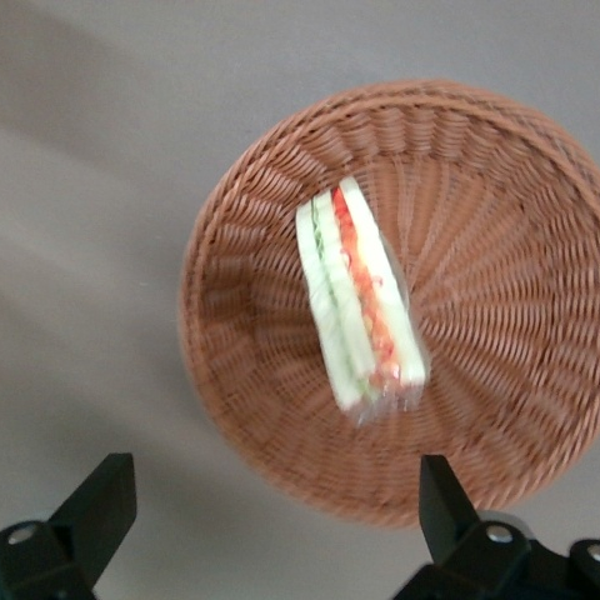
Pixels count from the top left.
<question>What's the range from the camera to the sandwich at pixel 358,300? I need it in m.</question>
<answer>It's 0.267 metres away.</answer>
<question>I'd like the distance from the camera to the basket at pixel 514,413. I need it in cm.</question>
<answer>Looks like 34.6 centimetres.</answer>
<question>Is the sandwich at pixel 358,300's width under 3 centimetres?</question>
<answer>no</answer>
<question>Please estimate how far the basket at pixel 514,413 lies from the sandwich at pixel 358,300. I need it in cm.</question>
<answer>About 16.4 centimetres.</answer>
